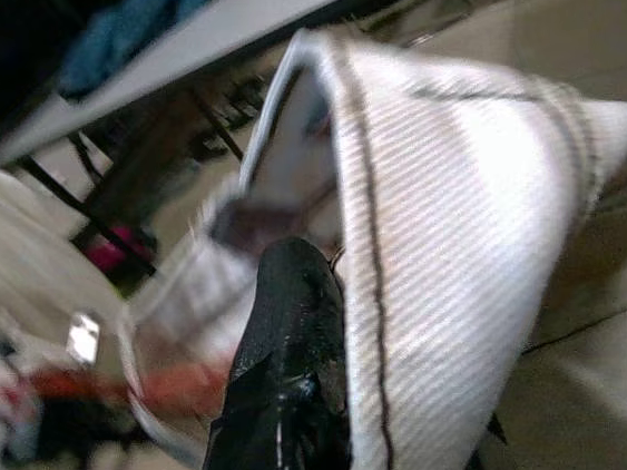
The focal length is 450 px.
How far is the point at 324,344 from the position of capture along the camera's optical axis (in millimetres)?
64

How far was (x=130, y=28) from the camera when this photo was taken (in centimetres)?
88.5

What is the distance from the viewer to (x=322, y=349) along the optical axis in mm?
64

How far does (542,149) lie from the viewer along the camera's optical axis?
67 millimetres

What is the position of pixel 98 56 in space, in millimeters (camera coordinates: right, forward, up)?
(-464, 918, 384)

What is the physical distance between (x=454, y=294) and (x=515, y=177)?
0.067 feet

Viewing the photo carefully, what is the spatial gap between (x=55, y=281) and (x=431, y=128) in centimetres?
120.8

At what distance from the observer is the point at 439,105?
7.1 cm

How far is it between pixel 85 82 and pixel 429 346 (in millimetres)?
1035

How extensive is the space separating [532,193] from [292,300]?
3.9 cm

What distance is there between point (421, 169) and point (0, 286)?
1198 millimetres

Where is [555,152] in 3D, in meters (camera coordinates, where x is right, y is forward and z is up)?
(0.036, 0.067, 0.012)

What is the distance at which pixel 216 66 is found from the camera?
612 mm

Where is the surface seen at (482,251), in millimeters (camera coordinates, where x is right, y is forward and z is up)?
(22, 60, -2)

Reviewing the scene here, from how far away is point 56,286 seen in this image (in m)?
1.080

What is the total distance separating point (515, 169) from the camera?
6.5 centimetres

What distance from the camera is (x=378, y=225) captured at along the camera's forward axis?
2.38 inches

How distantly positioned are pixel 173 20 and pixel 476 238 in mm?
999
